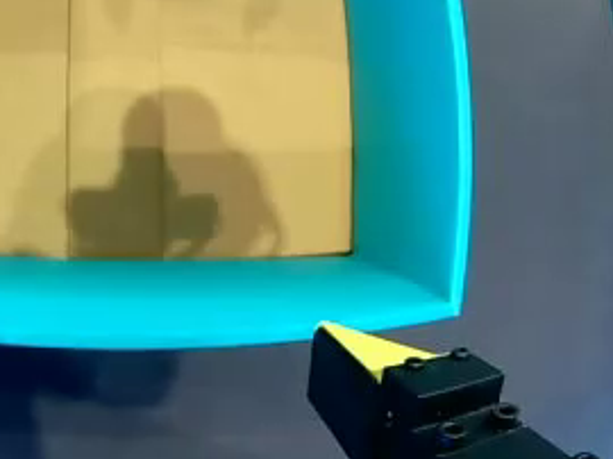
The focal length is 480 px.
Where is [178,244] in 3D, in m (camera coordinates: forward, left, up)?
(0.331, 0.090, -0.011)

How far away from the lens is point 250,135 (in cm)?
33.7

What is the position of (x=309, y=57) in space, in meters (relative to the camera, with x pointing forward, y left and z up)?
(0.345, -0.007, 0.126)

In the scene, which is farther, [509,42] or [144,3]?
[509,42]

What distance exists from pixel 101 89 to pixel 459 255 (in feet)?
0.831

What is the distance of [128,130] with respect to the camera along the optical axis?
0.308 m

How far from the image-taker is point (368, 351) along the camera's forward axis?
0.105 meters

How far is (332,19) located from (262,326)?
24.3 centimetres

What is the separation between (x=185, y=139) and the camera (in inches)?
12.67

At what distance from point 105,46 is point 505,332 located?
45.7 cm

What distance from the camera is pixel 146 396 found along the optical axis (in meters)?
0.350

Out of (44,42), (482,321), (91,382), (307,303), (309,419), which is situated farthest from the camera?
(482,321)

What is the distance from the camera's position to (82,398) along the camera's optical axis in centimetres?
33.4

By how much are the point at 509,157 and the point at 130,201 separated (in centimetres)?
34.4

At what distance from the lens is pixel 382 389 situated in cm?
9.0

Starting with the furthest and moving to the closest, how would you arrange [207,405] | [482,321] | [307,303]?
1. [482,321]
2. [207,405]
3. [307,303]

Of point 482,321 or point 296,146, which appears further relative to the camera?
point 482,321

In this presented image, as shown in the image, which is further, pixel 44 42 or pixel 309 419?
pixel 309 419

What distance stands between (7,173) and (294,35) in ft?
0.765

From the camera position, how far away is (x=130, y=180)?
0.313 metres

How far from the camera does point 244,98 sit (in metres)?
0.332

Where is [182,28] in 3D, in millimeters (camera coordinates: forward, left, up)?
(309, 83, 141)

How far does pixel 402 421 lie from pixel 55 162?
29.6 centimetres
